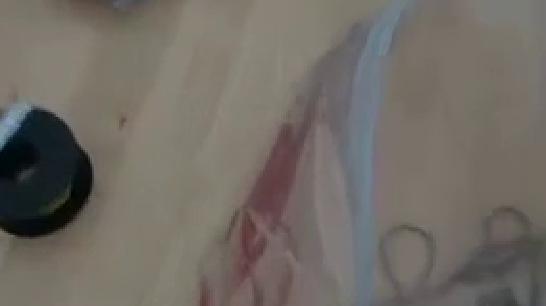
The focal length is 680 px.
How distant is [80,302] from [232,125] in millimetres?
137

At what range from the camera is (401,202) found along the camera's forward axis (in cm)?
38.5

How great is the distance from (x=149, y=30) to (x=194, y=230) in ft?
0.456

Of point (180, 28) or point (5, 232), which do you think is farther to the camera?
point (180, 28)

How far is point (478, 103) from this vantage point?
0.403 m

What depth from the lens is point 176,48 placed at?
0.441 meters

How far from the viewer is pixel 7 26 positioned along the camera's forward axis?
0.451 meters

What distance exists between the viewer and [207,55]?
43.9 centimetres

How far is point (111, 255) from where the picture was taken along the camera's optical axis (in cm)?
38.5

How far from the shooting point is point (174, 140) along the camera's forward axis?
414mm

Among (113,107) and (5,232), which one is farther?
(113,107)

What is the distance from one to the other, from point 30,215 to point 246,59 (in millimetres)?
163

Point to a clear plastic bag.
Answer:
(474, 132)

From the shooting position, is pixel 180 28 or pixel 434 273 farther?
pixel 180 28

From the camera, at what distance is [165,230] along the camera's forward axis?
0.390 metres

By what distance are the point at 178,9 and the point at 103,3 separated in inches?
1.93

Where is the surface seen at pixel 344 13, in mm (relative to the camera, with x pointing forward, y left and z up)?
(450, -47, 89)

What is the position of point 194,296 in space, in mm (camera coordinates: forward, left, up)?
(373, 44, -81)
